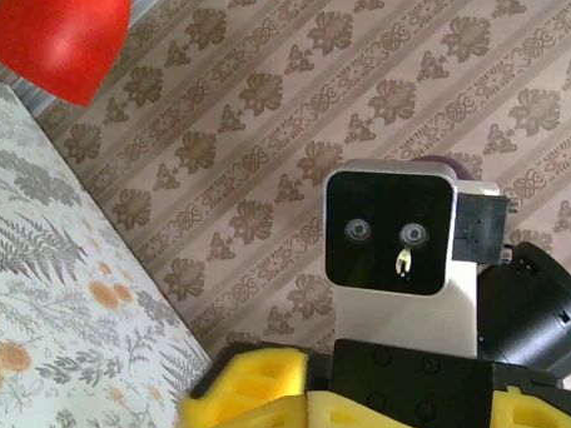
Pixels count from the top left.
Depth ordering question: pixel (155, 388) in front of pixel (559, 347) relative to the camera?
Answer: No.
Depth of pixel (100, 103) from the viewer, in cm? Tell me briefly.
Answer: Estimated at 80.4 cm.
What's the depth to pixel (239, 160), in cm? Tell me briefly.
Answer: 74.8 cm.
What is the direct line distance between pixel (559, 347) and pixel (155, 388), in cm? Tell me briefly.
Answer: Around 41.3 cm.
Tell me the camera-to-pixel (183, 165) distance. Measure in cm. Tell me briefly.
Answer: Looks like 76.5 cm.
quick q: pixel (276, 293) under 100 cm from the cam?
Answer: Yes.
